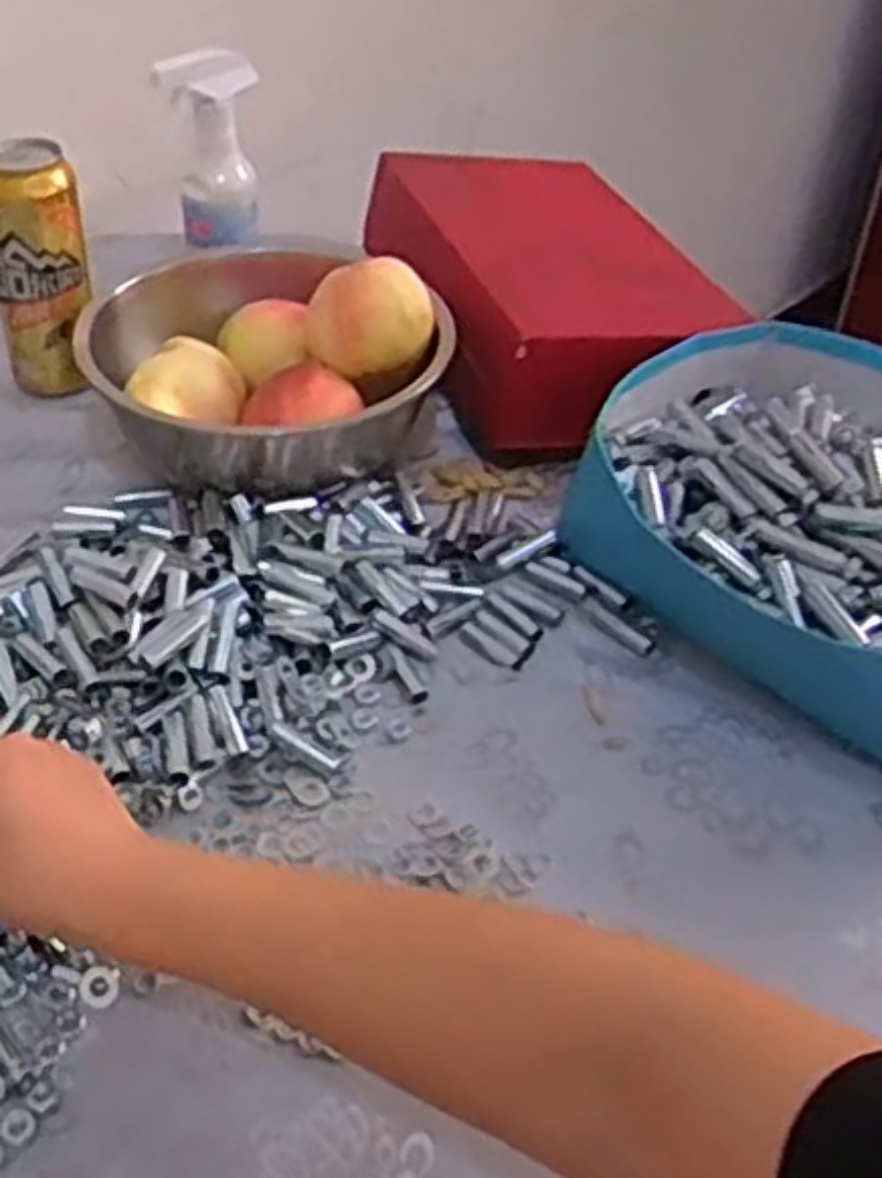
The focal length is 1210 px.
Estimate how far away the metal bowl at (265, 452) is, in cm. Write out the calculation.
Edges: (76, 363), (456, 337)
True span ≈ 24.5 cm
Span in the image = √((456 − 76)² + (363 − 337)²) = 381 px
Distance from the camera = focal length × true span ÷ span in the image = 1210 × 24.5 ÷ 381 = 77.8 cm
